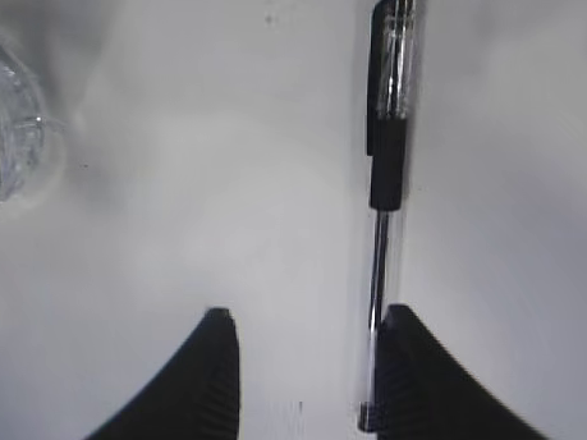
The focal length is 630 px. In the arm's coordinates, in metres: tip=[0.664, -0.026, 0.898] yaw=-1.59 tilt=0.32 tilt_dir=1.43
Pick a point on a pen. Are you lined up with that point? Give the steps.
Pen: at (385, 184)
Going straight down, the gripper lands at: (381, 174)
Offset right in the image ≈ 0.002 m
Offset up in the image ≈ -0.004 m
Image right, in the arm's axes = (cos(yaw), sin(yaw)) = (cos(-1.59), sin(-1.59)) = (-0.019, -1.000)
Image up, in the arm's axes = (-sin(yaw), cos(yaw)) = (1.000, -0.019)
Move = offset right · image right + offset up · image up = 0.002 · (-0.019, -1.000) + (-0.004) · (1.000, -0.019) = (-0.004, -0.002) m
Target = tip + move = (0.664, -0.026) + (-0.004, -0.002) = (0.660, -0.028) m
Distance to move = √((-0.004)² + (-0.002)²) = 0.004 m
Lined up (within 0.02 m)? 0.004 < 0.02, so yes
